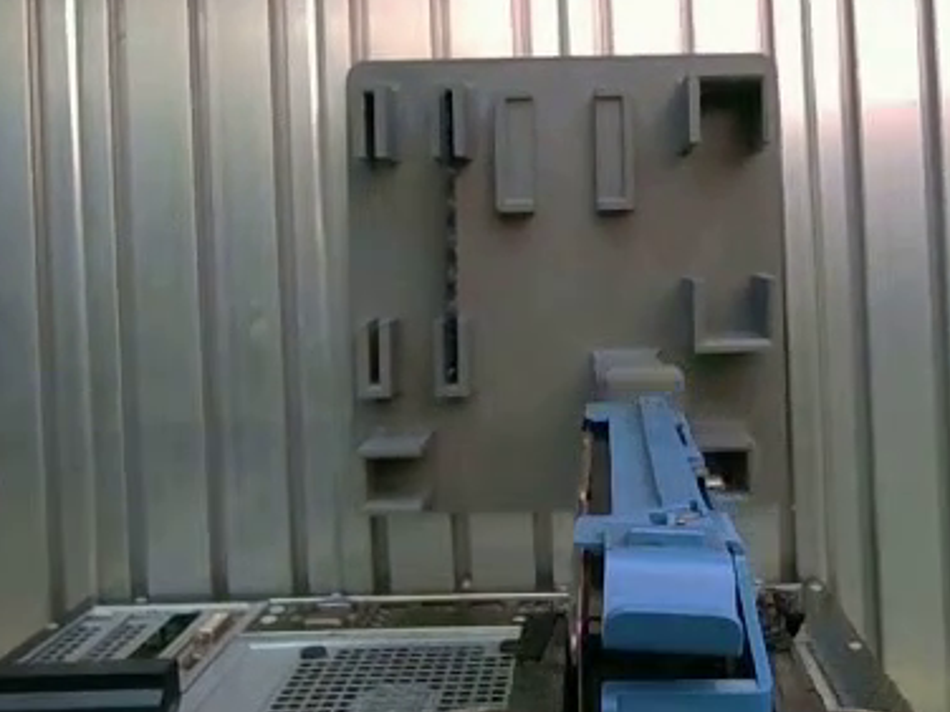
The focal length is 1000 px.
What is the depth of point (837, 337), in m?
0.487
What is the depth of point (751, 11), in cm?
48.8
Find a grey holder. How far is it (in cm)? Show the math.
Location: (589, 205)
Opposite edges: (562, 61), (571, 493)
Size in the image = √((571 − 562)² + (493 − 61)²) = 432 px
Actual size ≈ 20.6 cm
Depth = focal length × actual size / size in the image = 1000 × 20.6 / 432 = 47.7 cm
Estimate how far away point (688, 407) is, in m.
0.475
